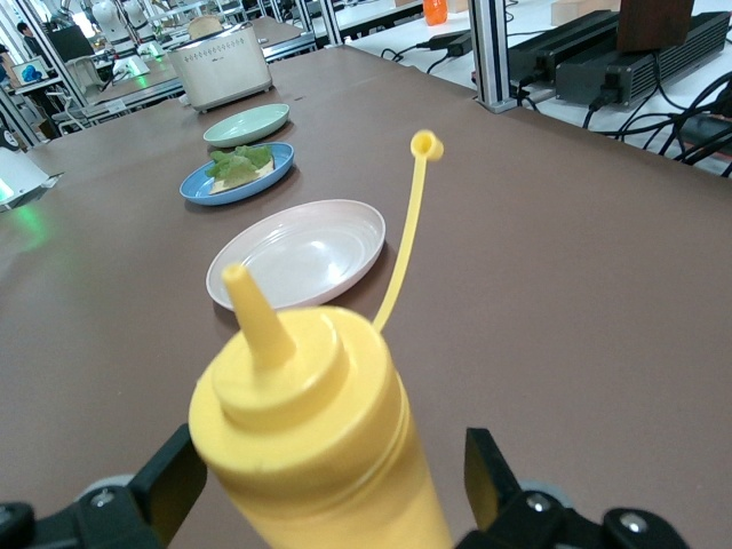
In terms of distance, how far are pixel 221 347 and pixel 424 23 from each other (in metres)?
1.58

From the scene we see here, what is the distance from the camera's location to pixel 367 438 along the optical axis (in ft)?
0.36

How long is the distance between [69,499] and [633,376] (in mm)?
398

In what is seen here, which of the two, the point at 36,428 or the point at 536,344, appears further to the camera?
the point at 36,428

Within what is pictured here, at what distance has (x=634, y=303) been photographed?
1.080 ft

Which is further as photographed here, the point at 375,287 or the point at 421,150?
the point at 375,287

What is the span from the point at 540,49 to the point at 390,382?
0.81 meters

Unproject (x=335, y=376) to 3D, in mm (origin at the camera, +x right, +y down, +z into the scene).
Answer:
(-8, 25, 112)

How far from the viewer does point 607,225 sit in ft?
1.35

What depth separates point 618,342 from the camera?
12.00 inches

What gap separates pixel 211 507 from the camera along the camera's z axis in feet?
0.93

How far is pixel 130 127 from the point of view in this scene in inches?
55.39

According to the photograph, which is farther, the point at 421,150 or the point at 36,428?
the point at 36,428

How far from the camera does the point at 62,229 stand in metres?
0.79

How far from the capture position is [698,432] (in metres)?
0.24

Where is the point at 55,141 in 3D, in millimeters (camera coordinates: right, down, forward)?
(-1135, -489, 1587)

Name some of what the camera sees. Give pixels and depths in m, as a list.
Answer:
- upright yellow squeeze bottle [313, 446]: 0.104 m

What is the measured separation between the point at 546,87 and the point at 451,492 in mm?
711
